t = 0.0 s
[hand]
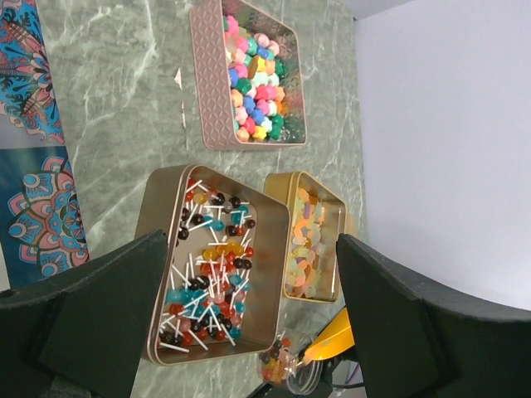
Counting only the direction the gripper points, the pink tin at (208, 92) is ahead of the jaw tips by 25 cm.
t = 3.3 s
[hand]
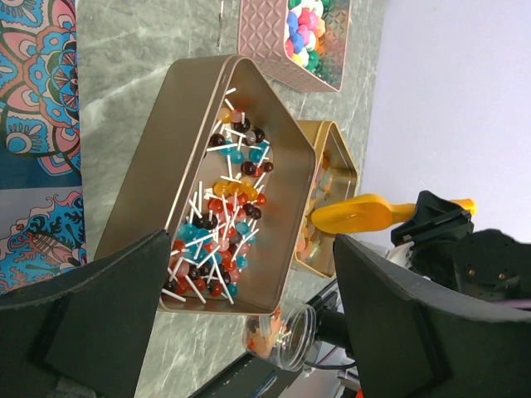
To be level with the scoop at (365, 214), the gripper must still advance 21 cm.
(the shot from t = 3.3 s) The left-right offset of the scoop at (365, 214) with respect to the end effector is 15 cm right.
